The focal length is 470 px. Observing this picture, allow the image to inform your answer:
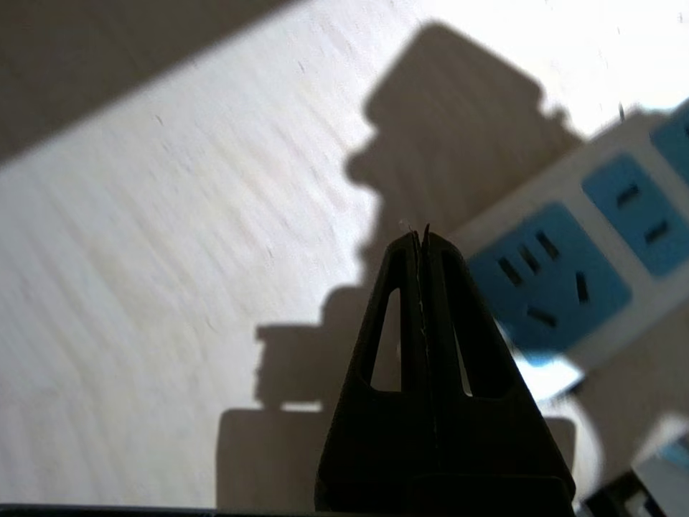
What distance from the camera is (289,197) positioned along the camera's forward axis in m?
0.176

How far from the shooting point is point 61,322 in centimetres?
17.5

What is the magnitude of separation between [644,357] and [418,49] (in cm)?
13.8

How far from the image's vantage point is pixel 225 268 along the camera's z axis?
0.570 feet

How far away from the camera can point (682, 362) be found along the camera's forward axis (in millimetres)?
148

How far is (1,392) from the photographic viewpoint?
0.172 m

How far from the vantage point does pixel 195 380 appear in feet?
0.554

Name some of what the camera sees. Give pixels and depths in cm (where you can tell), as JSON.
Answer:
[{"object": "power strip", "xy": [636, 237]}, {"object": "light tabletop", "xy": [135, 252], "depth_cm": 17.7}]

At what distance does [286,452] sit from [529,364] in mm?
87

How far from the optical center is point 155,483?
16.5cm

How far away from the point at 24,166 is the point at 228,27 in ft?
0.304

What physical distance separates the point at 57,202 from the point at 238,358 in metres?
0.089

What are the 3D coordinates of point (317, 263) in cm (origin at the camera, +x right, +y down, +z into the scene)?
(-0.9, 0.2, 17.2)

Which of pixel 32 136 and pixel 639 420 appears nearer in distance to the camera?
pixel 639 420

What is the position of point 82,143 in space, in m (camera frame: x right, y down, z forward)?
(-0.097, -0.043, 0.185)

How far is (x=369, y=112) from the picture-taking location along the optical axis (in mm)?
179
